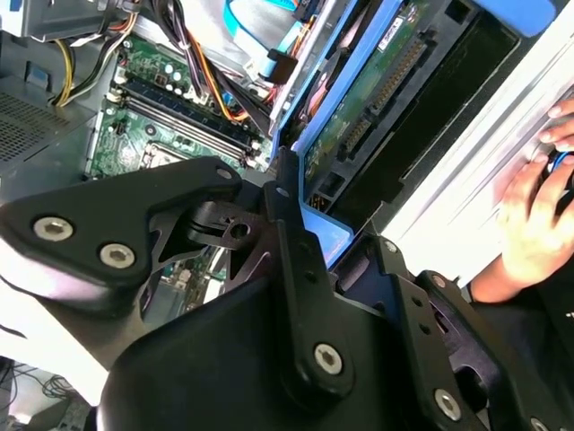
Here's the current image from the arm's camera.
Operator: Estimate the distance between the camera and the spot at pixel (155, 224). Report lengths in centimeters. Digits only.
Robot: 8.6
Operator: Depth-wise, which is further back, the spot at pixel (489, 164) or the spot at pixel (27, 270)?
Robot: spot at pixel (489, 164)
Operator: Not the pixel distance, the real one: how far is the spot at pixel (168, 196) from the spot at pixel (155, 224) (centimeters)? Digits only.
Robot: 0.8
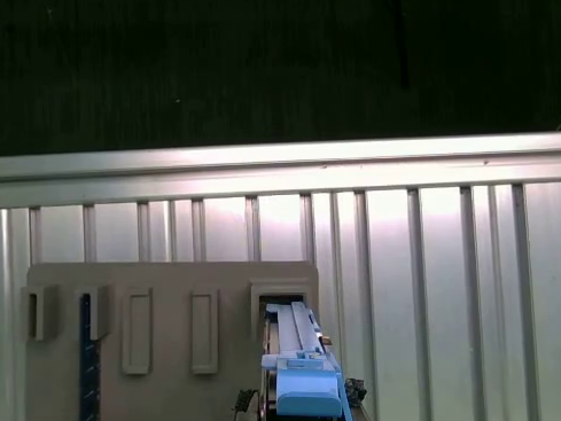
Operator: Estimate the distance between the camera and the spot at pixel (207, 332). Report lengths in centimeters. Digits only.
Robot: 31.0
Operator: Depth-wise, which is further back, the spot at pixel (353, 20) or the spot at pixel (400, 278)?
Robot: spot at pixel (353, 20)
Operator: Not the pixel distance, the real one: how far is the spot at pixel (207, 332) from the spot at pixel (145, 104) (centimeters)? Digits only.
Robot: 93.9
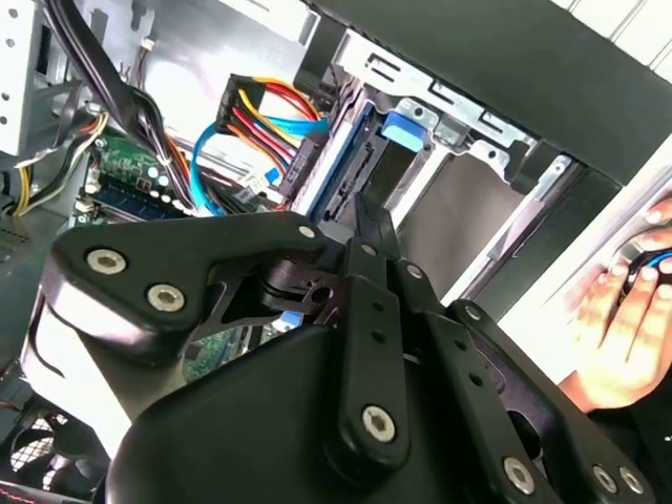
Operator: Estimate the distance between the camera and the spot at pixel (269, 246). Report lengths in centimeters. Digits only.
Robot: 10.0
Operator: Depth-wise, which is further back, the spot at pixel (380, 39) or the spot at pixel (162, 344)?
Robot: spot at pixel (380, 39)
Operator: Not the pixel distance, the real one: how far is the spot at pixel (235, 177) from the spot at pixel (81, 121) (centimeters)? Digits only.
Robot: 11.2
